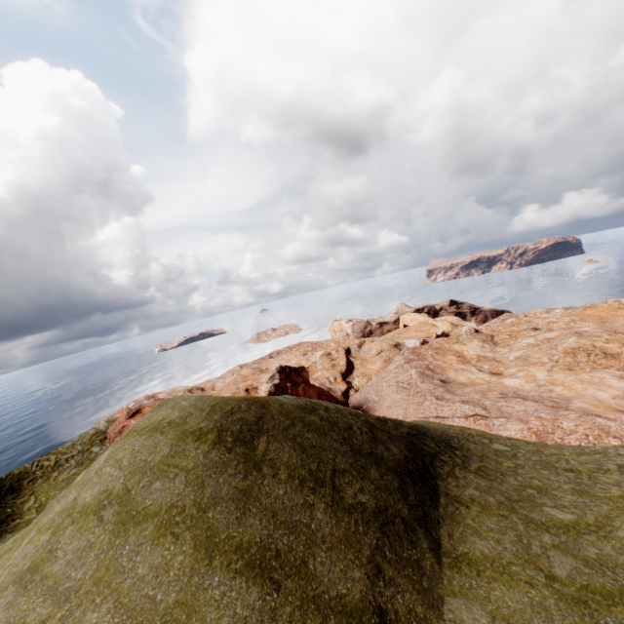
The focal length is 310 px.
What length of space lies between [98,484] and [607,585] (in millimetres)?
16396

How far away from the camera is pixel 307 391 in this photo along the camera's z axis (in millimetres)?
34656

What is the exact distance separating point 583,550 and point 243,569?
10924mm

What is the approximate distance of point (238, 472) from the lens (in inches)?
426

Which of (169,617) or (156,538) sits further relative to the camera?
(156,538)

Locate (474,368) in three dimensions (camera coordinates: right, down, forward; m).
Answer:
(20.55, 7.10, 39.50)

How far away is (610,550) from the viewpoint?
10094 mm

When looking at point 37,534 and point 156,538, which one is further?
point 37,534

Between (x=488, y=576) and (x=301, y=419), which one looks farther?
(x=301, y=419)

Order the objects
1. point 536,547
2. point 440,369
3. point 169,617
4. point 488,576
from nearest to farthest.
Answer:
point 169,617 < point 488,576 < point 536,547 < point 440,369

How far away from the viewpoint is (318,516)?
32.4 feet

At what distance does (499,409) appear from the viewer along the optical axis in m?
26.4

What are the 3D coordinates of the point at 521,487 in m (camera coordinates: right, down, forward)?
(9.63, 8.05, 14.36)

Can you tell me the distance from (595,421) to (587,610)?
17.7 metres

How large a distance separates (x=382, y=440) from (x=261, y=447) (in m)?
6.17

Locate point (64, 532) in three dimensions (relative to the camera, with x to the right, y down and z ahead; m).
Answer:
(-8.21, 7.34, 10.37)

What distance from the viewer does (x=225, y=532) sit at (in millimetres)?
8961

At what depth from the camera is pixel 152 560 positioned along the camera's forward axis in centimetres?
854

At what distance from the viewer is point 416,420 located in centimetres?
3075

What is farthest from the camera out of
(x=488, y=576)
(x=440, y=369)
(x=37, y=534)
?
(x=440, y=369)

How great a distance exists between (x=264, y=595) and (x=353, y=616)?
2211 millimetres

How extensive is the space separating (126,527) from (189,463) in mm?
2344

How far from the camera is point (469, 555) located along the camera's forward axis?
32.0ft
